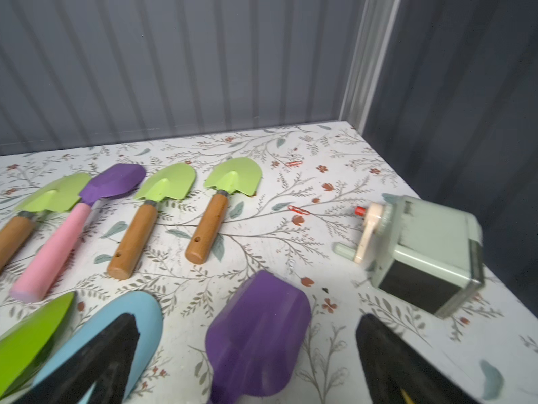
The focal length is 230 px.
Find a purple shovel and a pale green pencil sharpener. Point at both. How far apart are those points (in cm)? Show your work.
Purple shovel: pixel (258, 329), depth ≈ 16.9 cm
Pale green pencil sharpener: pixel (426, 267), depth ≈ 16.7 cm
Gap across the image ≈ 13.1 cm
Depth gap = 16.9 − 16.7 = 0.2 cm
Total distance = √(gap across the image² + depth gap²) = √(13.1² + 0.2²) = 13.1 cm
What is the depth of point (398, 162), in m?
0.38
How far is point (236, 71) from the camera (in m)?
0.40
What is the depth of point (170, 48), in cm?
36.8
